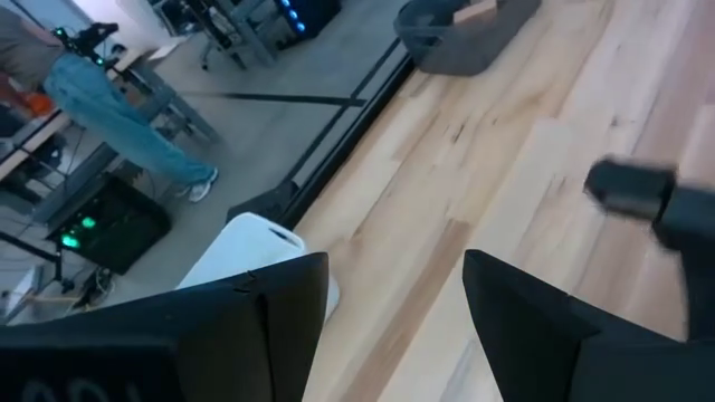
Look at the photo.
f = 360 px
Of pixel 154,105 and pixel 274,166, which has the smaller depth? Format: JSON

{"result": "pixel 274,166"}

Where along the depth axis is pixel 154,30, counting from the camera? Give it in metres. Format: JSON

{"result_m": 4.09}

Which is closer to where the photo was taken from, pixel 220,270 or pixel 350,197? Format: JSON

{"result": "pixel 220,270"}

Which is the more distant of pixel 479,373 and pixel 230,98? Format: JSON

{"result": "pixel 230,98"}

